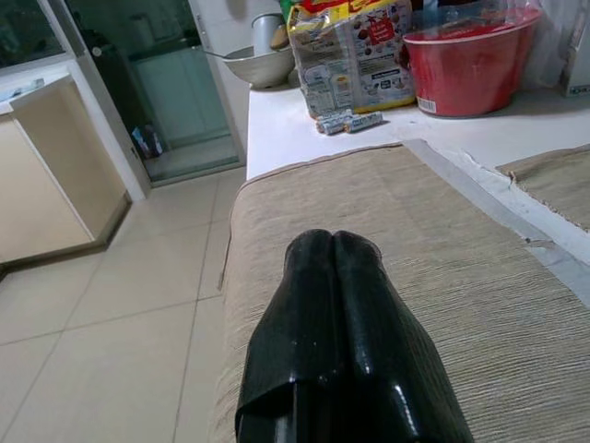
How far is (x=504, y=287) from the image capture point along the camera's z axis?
20.6 centimetres

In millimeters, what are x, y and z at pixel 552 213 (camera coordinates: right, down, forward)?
(172, -6, 251)

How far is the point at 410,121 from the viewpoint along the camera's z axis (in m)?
0.440

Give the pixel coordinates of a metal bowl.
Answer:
(259, 65)

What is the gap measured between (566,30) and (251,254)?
38.0 cm

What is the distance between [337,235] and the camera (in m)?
0.097

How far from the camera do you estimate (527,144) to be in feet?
1.108

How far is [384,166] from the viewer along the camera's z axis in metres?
0.351

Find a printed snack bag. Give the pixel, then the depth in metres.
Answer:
(350,55), 0.452 metres

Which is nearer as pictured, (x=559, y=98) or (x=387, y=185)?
(x=387, y=185)

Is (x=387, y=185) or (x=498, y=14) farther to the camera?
(x=498, y=14)

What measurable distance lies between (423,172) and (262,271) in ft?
0.567

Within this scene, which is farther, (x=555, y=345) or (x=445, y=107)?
(x=445, y=107)

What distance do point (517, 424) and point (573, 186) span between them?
0.196 m

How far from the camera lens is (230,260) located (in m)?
0.313

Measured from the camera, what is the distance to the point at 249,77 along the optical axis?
27.68 inches

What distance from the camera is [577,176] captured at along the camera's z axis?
27.8 cm

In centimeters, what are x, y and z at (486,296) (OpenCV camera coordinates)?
(10.3, 4.1, 20.3)

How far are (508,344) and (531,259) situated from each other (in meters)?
0.067
